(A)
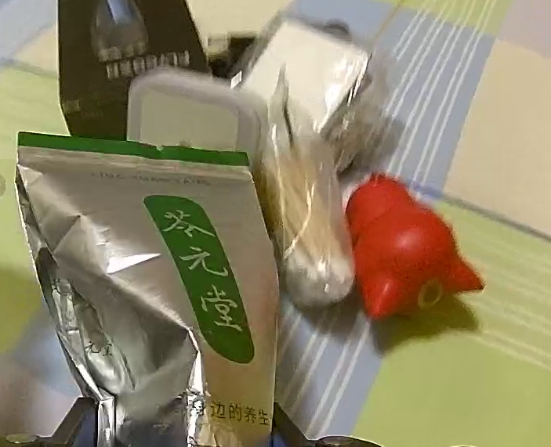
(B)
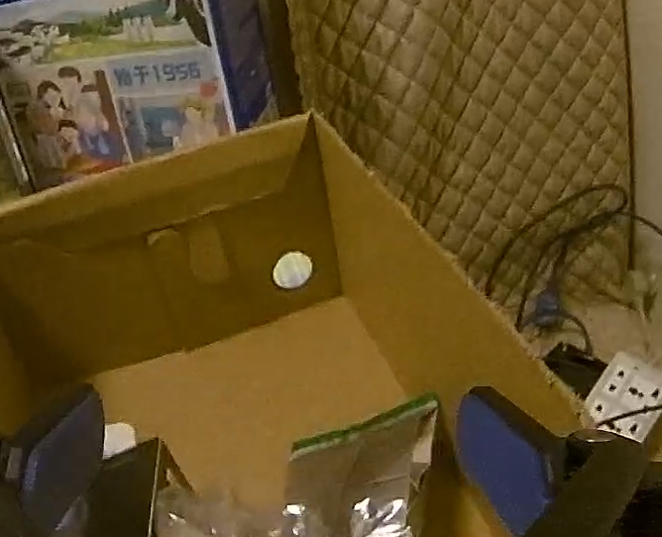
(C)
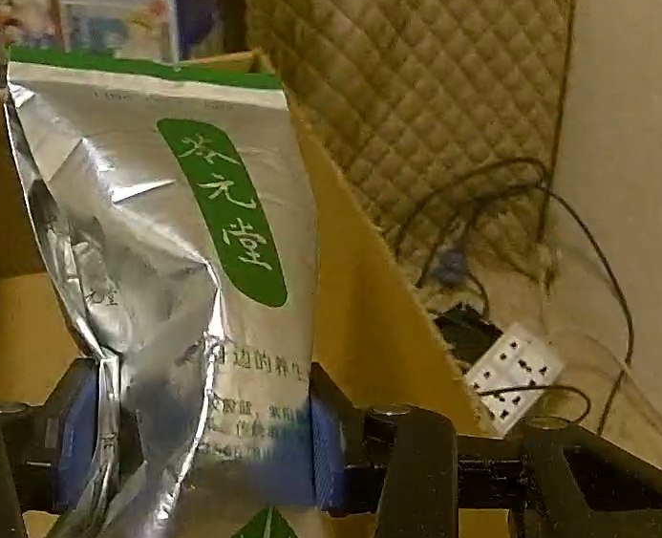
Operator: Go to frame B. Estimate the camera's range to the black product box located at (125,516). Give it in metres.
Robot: approximately 0.245 m
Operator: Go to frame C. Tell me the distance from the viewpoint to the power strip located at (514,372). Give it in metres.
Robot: approximately 0.716 m
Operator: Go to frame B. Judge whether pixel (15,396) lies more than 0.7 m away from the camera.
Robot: no
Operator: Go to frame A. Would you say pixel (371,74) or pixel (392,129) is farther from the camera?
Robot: pixel (392,129)
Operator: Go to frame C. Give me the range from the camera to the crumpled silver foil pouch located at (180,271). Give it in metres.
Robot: approximately 0.118 m
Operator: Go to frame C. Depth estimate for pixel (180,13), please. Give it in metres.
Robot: approximately 0.523 m
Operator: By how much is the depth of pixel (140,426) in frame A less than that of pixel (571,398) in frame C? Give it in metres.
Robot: 0.664 m
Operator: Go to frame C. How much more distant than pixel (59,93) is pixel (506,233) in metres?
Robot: approximately 0.798 m
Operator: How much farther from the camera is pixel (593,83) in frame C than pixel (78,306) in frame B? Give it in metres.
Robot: 0.380 m
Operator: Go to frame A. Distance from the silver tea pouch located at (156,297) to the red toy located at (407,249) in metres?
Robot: approximately 0.133 m
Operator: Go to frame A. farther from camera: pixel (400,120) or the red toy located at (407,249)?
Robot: pixel (400,120)
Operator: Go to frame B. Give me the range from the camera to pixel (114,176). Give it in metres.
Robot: approximately 0.385 m
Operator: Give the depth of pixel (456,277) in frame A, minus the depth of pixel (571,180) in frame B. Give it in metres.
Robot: -0.610 m
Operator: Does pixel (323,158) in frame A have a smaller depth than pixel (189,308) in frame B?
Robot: yes
